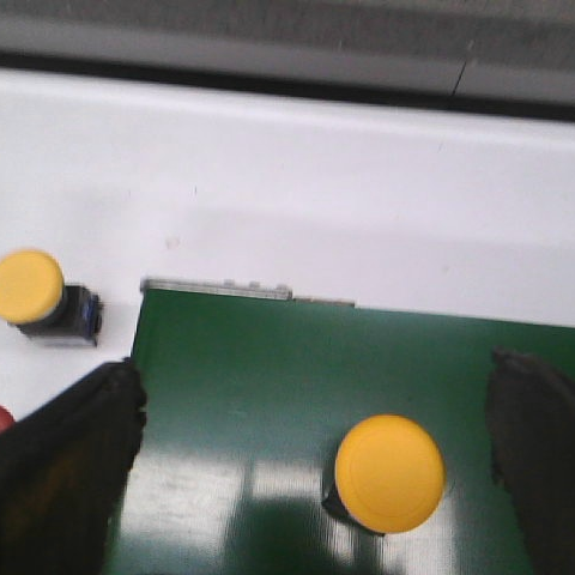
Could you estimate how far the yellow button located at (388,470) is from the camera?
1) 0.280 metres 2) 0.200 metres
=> 2
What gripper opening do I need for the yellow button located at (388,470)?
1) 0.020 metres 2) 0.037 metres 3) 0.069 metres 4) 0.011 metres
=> 2
